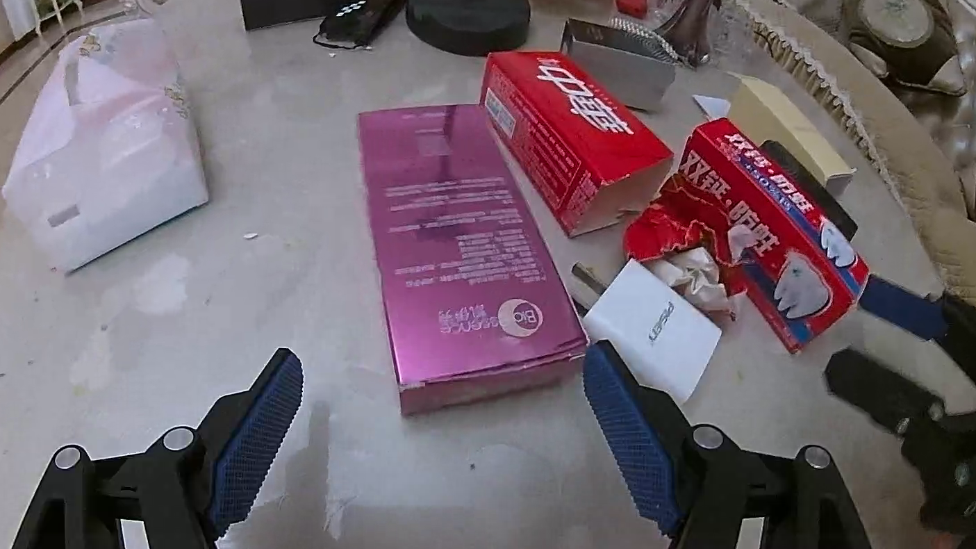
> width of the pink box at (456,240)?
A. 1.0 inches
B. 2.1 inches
B
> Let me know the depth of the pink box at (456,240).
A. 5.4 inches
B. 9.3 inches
A
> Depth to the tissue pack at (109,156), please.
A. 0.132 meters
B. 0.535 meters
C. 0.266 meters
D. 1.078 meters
A
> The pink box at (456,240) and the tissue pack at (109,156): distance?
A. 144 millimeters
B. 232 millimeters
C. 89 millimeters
A
